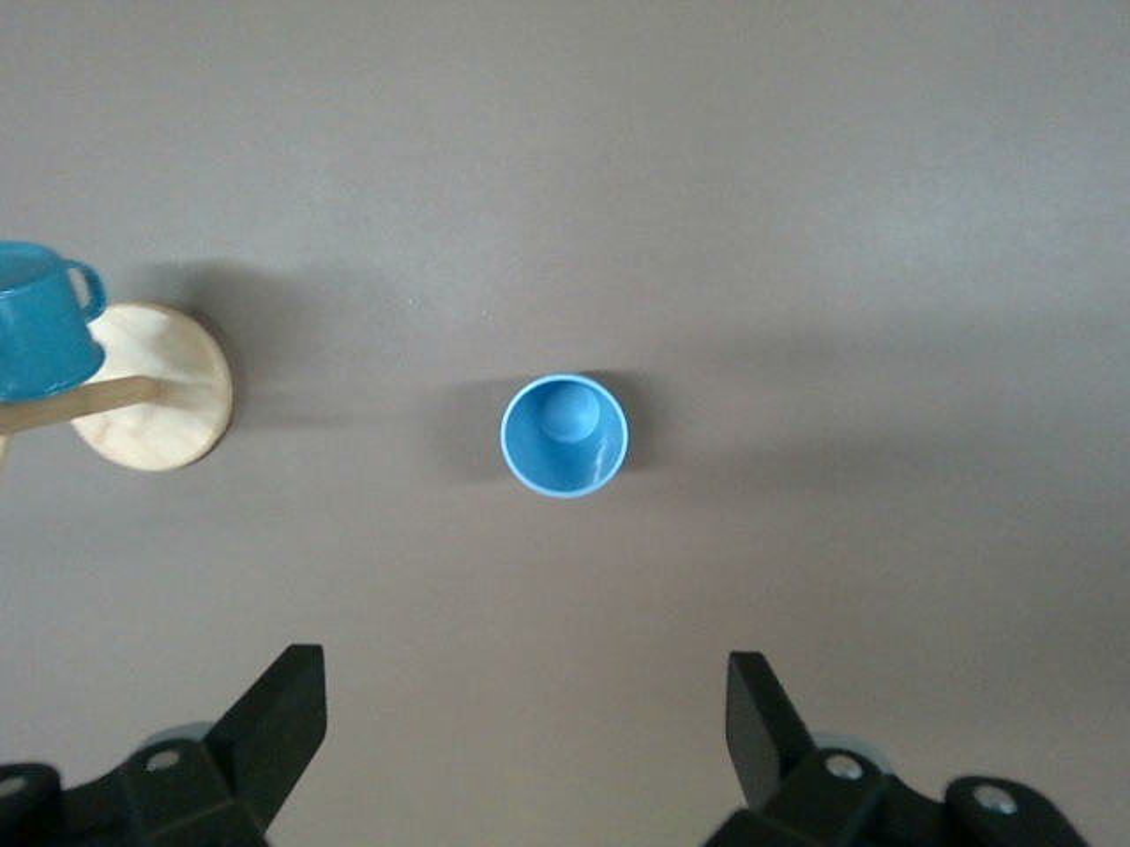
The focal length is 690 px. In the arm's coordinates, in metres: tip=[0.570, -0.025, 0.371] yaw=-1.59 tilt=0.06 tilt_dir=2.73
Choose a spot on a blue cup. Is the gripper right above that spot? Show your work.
Blue cup: pixel (562, 424)
Where the gripper would land: (567, 446)
Error right in the image ≈ -0.004 m
Error up in the image ≈ 0.015 m
Image right, in the arm's axes = (cos(yaw), sin(yaw)) = (cos(-1.59), sin(-1.59)) = (-0.019, -1.000)
Image up, in the arm's axes = (-sin(yaw), cos(yaw)) = (1.000, -0.019)
Move = error right × image right + error up × image up = -0.004 × (-0.019, -1.000) + 0.015 × (1.000, -0.019) = (0.015, 0.004) m
New position = tip + move = (0.570, -0.025) + (0.015, 0.004) = (0.585, -0.021) m
Distance to move = √(0.015² + 0.004²) = 0.016 m
Lined up (within 0.02 m)? 0.016 < 0.02, so yes
